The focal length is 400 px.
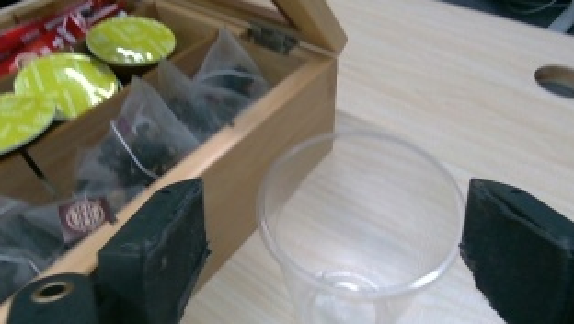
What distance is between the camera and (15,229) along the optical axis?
16.9 cm

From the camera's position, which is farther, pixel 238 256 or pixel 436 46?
pixel 436 46

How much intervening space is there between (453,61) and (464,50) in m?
0.02

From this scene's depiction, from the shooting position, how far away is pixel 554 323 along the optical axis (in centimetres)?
6.6

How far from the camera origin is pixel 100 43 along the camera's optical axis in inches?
9.93

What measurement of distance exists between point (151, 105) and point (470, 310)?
19.3 centimetres

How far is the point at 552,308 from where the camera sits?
2.60 inches

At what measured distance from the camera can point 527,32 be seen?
39.4cm

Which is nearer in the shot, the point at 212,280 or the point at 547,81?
the point at 212,280

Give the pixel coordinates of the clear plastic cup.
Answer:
(355, 232)

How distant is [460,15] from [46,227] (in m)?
0.42

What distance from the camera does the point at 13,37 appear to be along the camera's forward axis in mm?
257

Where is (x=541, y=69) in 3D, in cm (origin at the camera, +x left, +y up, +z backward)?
(-22.8, 8.3, -35.2)

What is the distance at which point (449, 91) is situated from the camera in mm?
331

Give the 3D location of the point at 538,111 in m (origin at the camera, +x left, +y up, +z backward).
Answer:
(-0.198, 0.040, -0.309)

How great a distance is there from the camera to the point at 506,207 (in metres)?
0.08

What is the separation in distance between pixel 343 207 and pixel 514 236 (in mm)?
108

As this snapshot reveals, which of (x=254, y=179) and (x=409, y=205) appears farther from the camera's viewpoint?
(x=254, y=179)
